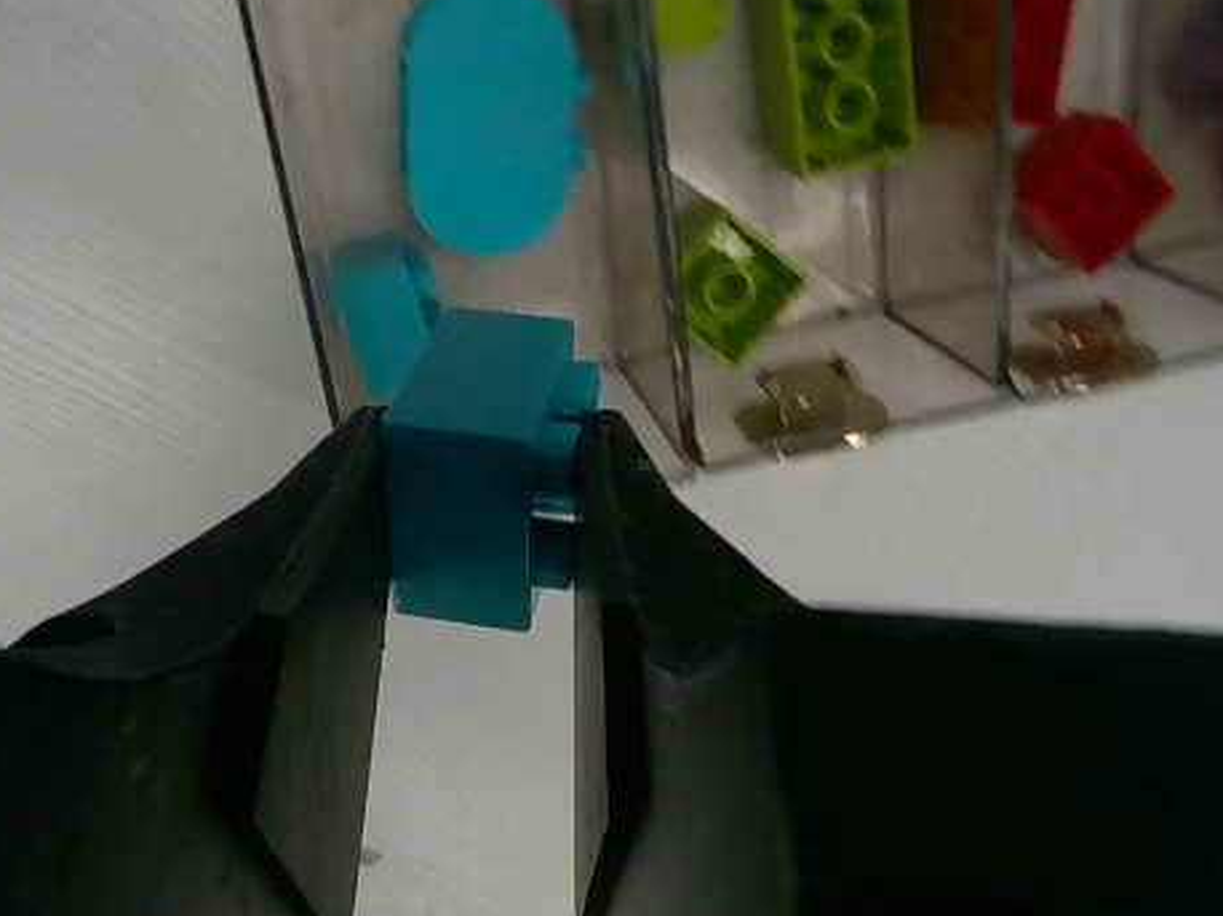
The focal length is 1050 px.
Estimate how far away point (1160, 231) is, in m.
0.303
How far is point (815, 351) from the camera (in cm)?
28.5
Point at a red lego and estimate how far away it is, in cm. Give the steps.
Pixel: (1088, 180)
Opposite edges: (1036, 138), (1134, 237)
Span in the image = √((1134 - 1036)² + (237 - 138)²) = 139 px
True span ≈ 3.8 cm
Depth = focal length · true span / span in the image = 1050 · 3.8 / 139 = 28.7 cm
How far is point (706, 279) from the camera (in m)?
0.266
